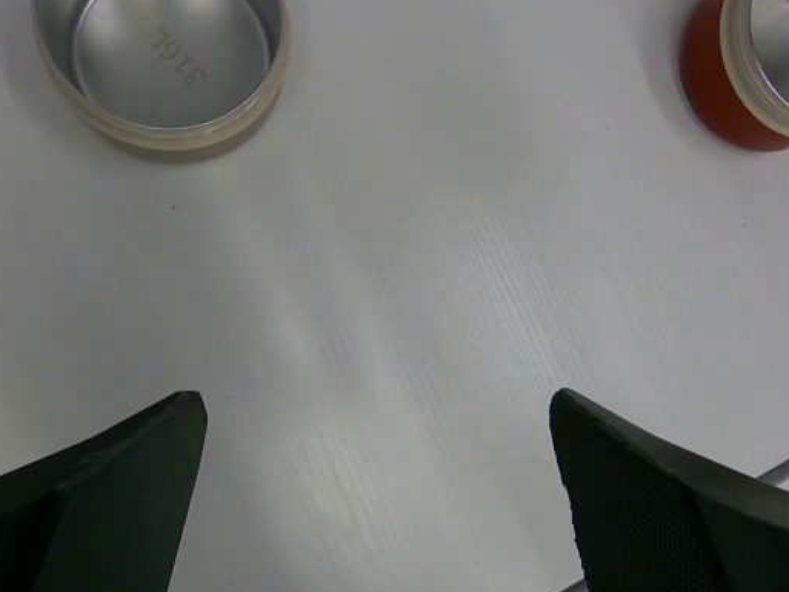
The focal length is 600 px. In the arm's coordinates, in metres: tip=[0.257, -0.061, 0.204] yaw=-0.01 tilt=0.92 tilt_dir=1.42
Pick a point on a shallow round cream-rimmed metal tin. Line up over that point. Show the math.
Shallow round cream-rimmed metal tin: pixel (166, 51)
Where the gripper would land: (312, 376)
Gap right in the picture ≈ -0.079 m
Gap up in the picture ≈ 0.172 m
Picture right, in the arm's axes = (cos(yaw), sin(yaw)) = (cos(-0.01), sin(-0.01)) = (1.000, -0.010)
Picture up, in the arm's axes = (-sin(yaw), cos(yaw)) = (0.010, 1.000)
Move = gap right × picture right + gap up × picture up = -0.079 × (1.000, -0.010) + 0.172 × (0.010, 1.000) = (-0.077, 0.173) m
Target = tip + move = (0.257, -0.061) + (-0.077, 0.173) = (0.180, 0.112) m
Distance to move = √((-0.077)² + 0.173²) = 0.189 m
Already lined up (within 0.02 m)? 0.189 ≥ 0.02, so no
